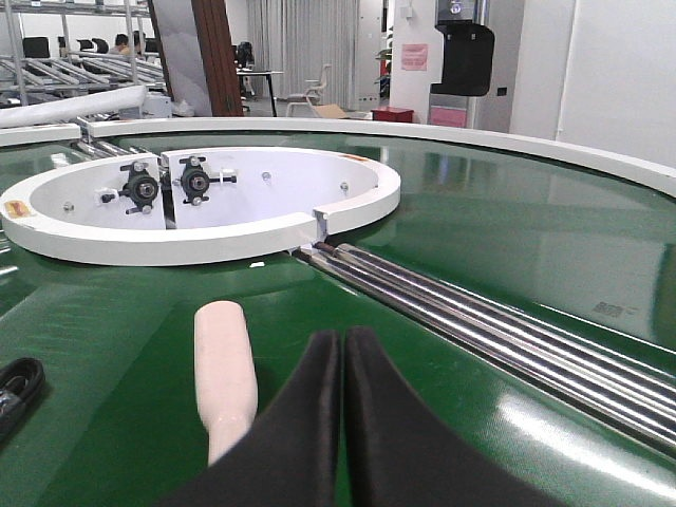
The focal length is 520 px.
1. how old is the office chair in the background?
Can't tell the chair's age from a photo.
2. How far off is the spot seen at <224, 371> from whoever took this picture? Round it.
Its depth is about 33 centimetres.
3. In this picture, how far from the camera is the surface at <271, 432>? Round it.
Looks like 8 centimetres.
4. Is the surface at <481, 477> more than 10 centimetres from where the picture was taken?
nope
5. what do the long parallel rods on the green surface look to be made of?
They look like shiny metal.
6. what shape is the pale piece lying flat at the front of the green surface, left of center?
It's long and narrow with a rounded far end, tapering to a thinner section near the camera.
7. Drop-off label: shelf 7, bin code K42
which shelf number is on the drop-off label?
The label says shelf 7.
